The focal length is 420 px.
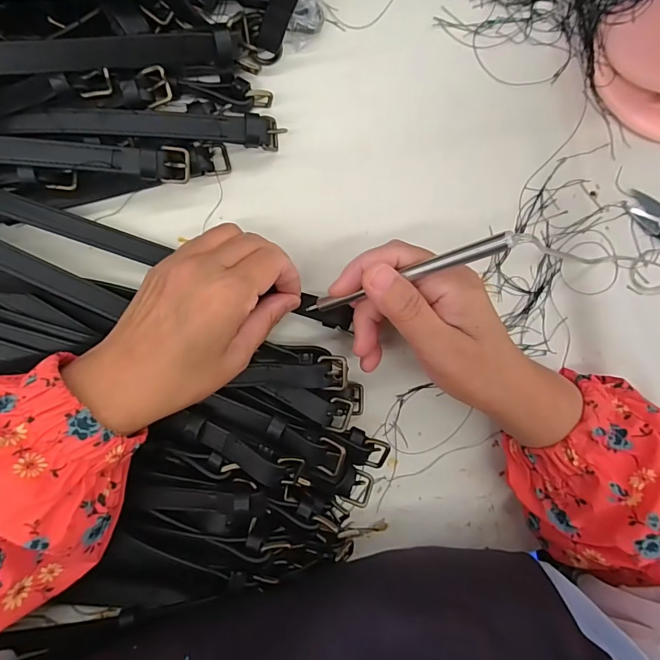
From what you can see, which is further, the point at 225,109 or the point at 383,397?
the point at 383,397

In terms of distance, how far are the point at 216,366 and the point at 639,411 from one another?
0.26m

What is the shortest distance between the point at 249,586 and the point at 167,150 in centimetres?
27.0

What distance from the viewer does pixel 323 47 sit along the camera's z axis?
280 millimetres

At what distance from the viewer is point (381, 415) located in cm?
31.2

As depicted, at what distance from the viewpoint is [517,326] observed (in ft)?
1.05

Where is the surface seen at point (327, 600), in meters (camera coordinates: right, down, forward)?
(-0.002, 0.136, 0.222)

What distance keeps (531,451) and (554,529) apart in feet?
0.19

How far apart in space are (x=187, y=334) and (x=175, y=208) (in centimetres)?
11.2

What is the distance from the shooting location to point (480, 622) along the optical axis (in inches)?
8.69

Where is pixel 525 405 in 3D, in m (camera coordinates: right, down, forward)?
(0.112, 0.043, 0.249)

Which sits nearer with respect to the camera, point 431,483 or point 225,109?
point 225,109

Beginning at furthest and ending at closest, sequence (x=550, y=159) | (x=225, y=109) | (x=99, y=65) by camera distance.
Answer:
(x=550, y=159) > (x=225, y=109) > (x=99, y=65)

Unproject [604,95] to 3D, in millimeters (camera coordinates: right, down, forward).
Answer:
(198, -171, 299)

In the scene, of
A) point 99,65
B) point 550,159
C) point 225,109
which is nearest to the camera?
point 99,65

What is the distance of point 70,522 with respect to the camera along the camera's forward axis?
209 millimetres

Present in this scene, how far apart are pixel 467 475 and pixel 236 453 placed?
0.578 feet

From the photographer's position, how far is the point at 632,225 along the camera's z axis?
1.039 feet

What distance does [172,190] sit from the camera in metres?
0.28

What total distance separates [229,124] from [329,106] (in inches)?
3.01

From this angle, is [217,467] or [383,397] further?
[383,397]

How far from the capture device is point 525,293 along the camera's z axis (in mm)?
317

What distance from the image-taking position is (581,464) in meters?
0.26
